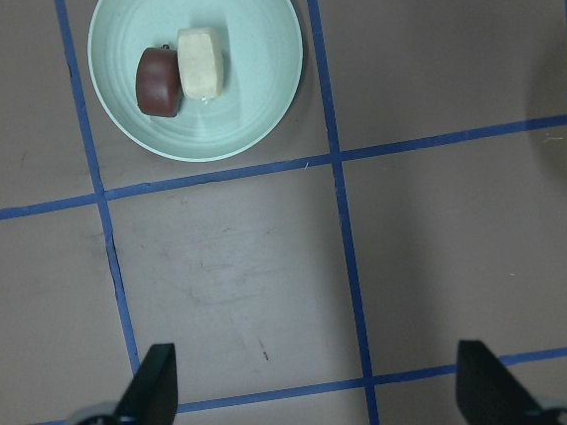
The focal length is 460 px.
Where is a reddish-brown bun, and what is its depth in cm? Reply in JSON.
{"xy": [158, 81], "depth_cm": 41.2}
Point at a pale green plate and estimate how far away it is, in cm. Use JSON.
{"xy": [255, 86], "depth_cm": 44.9}
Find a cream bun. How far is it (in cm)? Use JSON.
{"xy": [202, 64], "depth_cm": 40.6}
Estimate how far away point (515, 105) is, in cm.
45.0
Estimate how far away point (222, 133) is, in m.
0.45
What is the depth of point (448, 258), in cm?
46.9
